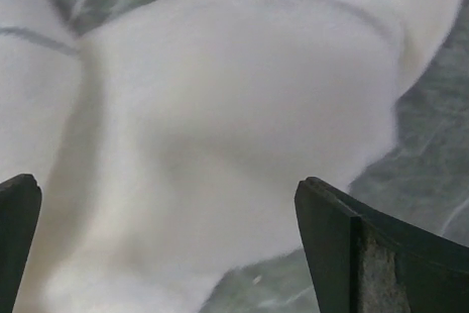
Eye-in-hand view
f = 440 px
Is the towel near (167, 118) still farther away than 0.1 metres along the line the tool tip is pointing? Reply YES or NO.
NO
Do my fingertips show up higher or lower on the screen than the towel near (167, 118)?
lower
